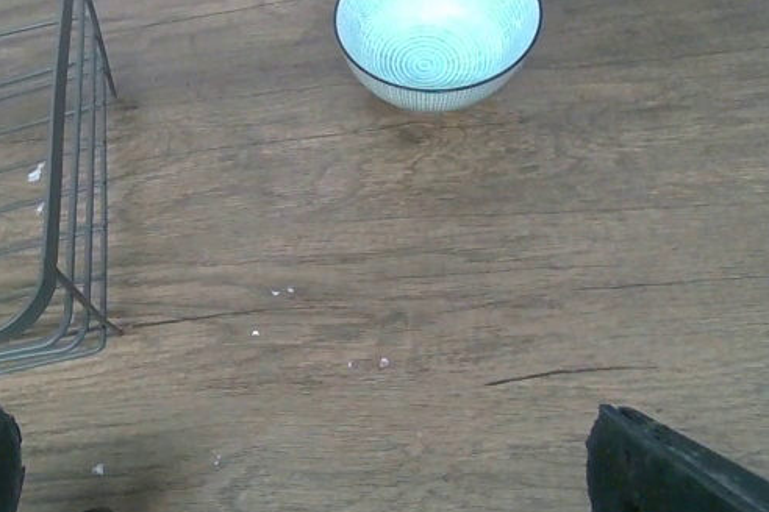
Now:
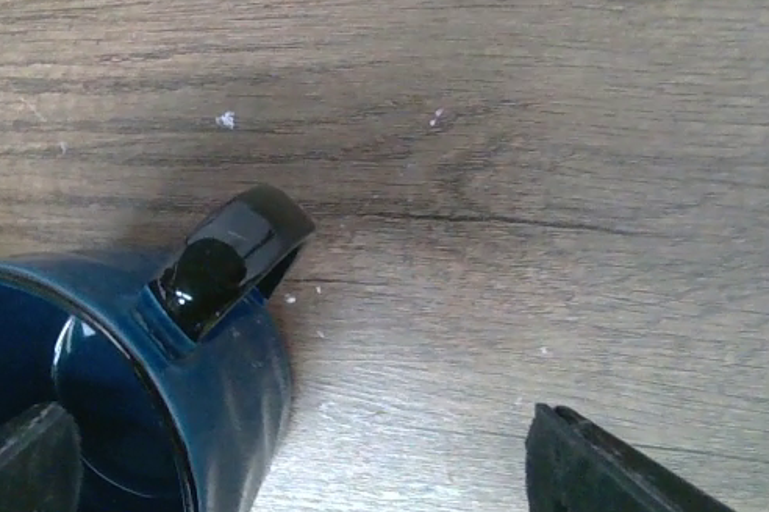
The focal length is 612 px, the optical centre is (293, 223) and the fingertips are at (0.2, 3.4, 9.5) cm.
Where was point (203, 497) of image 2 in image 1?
out of view
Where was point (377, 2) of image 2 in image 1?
[185, 395]
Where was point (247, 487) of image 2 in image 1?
out of view
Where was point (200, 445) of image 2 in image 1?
out of view
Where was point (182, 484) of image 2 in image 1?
out of view
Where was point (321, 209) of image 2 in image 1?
out of view
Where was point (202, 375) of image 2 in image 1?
out of view
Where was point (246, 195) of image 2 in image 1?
out of view
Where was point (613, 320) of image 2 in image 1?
out of view
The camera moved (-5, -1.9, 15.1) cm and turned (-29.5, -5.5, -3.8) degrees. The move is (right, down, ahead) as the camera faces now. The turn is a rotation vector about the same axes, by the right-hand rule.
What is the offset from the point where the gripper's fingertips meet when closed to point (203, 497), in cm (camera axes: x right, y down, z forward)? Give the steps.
In image 1: out of view, so can't triangulate
Estimated depth ~ 10.6 cm
Right of the camera = (x - centre x) * depth / focal length = (203 - 293) * 10.6 / 612 = -1.6 cm
Down from the camera = (y - centre y) * depth / focal length = (497 - 223) * 10.6 / 612 = 4.7 cm
From the fingertips = (right, down, depth) - fingertips = (-1.6, 4.7, 10.6) - (0.2, 3.4, 9.5) = (-1.8, 1.3, 1.1) cm
Would closing now pinch that exact spot? maybe
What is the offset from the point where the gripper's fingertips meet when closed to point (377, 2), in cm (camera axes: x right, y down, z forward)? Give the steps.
In image 1: (185, 395)
Lens distortion: small
Corrected for the turn = (185, 395) rotated by (29.5, 5.5, 3.8) degrees = (246, 67)
Shift in x = 246 - 377 = -131 px
Pixels from centre = 246 - 293 = -47 px
Depth = (focal length * move right - pixels from centre * move ahead) / shift = (612 * (-5) - (-47) * 15.1) / (-131) = (-3060 - (-709.7)) / (-131) = -2350.3 / (-131) = 17.9 cm
Right of the camera = (x - centre x) * depth / focal length = (377 - 293) * 17.9 / 612 = 2.5 cm
Down from the camera = (y - centre y) * depth / focal length = (2 - 223) * 17.9 / 612 = -6.5 cm
From the fingertips = (right, down, depth) - fingertips = (2.5, -6.5, 17.9) - (0.2, 3.4, 9.5) = (2.3, -9.9, 8.4) cm
Would closing now pinch that exact spot? no
